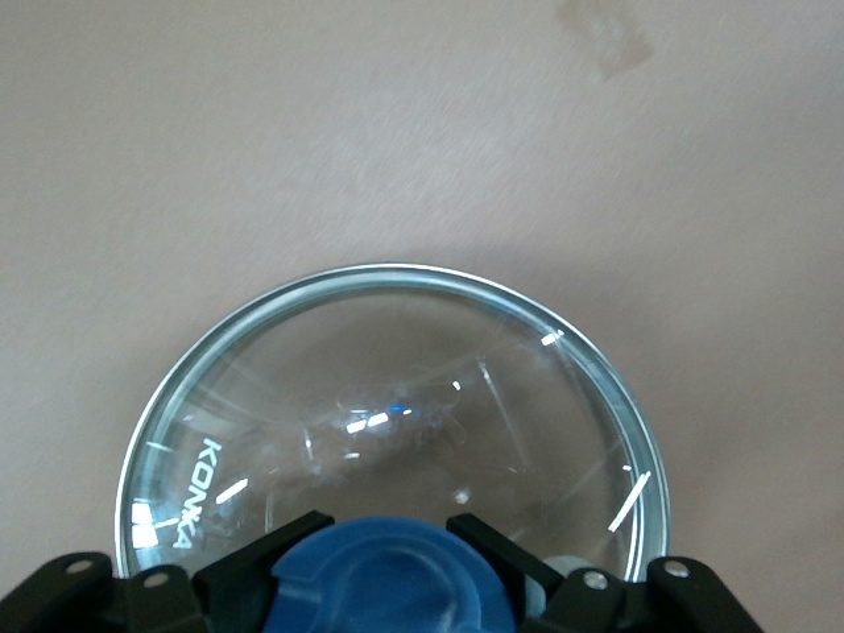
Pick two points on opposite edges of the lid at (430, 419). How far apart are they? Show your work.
Physical span: about 16.1 cm
Edges: (142, 417), (645, 422)
Span in the image = sqrt((645 - 142)^2 + (422 - 417)^2) = 503 px
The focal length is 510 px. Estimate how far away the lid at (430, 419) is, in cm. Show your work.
Distance = focal length * physical span / span in the image = 510 * 16.1 / 503 = 16.3 cm
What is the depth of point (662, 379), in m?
0.17
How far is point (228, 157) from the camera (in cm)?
16.1
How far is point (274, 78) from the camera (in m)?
0.16
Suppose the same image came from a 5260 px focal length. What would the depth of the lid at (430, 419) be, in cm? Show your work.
Distance = focal length * physical span / span in the image = 5260 * 16.1 / 503 = 168.4 cm
